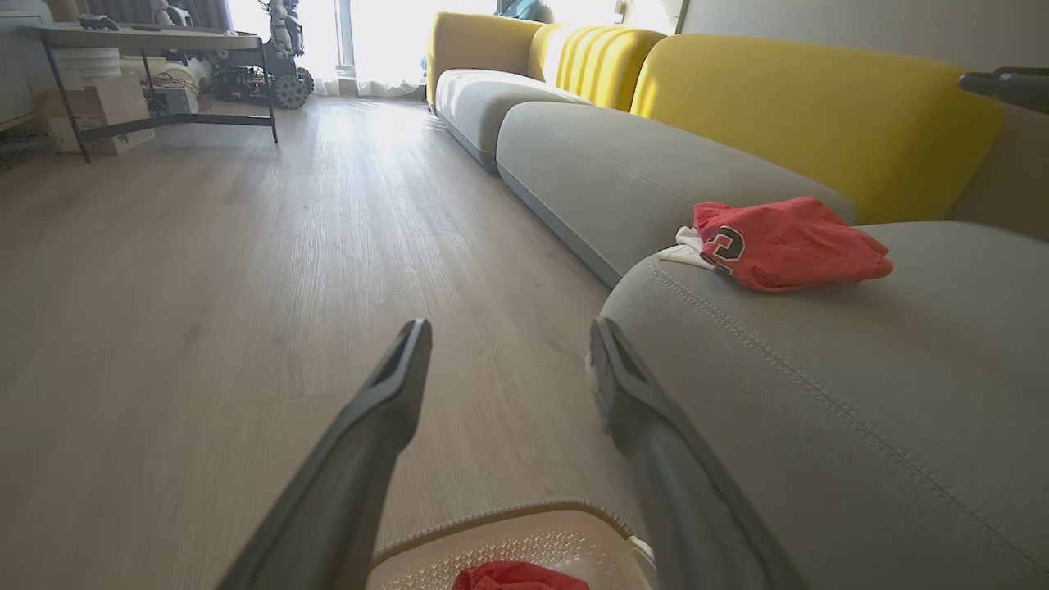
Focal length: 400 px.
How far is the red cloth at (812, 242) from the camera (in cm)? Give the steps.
Actual size: about 19.0 cm
Opposite edges: (703, 248), (874, 239)
Size in pixels = sqrt((874 - 703)^2 + (248 - 239)^2) = 171 px
Depth = focal length * actual size / size in pixels = 400 * 19.0 / 171 = 44.4 cm
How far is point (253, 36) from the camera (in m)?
1.690
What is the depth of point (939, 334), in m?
0.418
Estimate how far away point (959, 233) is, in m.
0.774
